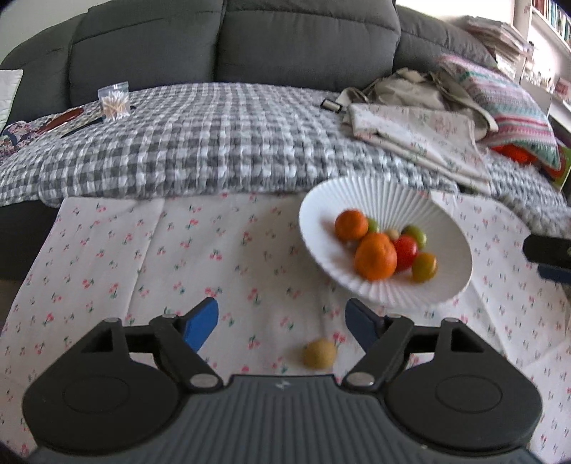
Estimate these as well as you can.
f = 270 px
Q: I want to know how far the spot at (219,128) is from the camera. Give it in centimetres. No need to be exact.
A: Roughly 39 cm from the viewpoint.
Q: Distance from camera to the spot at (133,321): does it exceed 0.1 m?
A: yes
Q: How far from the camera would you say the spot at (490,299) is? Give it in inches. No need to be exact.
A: Estimated at 10 in.
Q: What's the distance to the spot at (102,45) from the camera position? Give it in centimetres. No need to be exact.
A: Roughly 58 cm.
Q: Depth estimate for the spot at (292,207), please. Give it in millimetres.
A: Depth: 356 mm.
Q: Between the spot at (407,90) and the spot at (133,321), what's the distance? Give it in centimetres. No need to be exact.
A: ~77 cm
